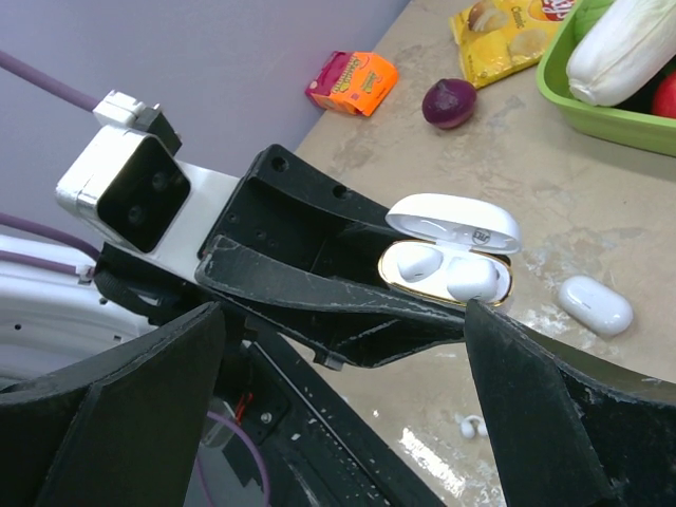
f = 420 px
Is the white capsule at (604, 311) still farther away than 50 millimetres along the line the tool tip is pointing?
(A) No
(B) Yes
B
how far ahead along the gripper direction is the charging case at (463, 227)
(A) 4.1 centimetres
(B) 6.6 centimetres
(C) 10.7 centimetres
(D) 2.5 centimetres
D
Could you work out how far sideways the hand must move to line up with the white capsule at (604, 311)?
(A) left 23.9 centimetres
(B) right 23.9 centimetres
B
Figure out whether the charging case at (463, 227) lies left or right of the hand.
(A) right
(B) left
A
